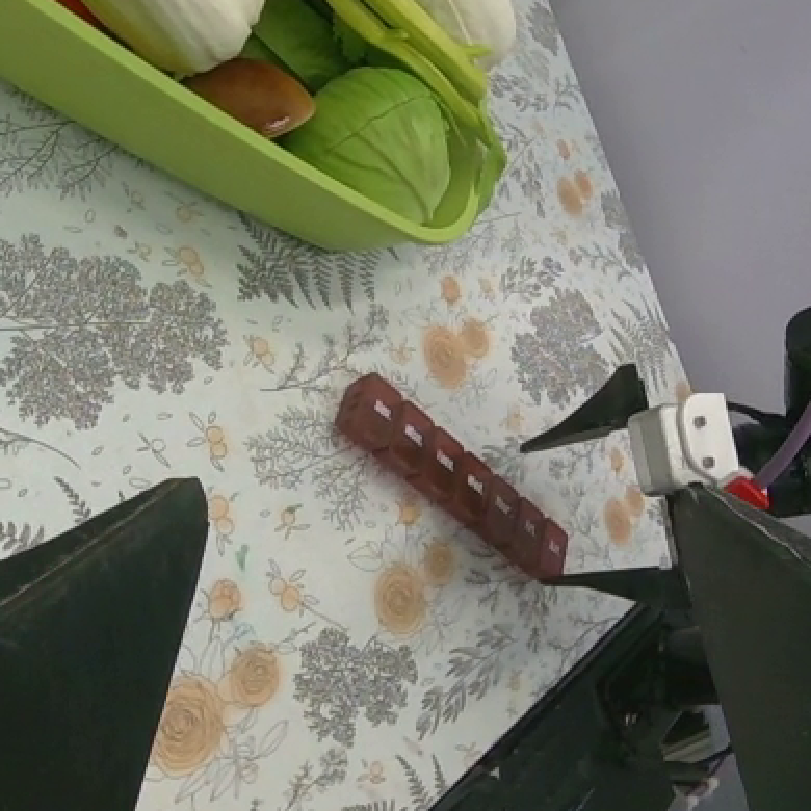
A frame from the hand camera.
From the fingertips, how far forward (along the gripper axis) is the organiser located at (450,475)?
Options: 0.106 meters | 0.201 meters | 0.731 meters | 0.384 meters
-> 0.201 meters
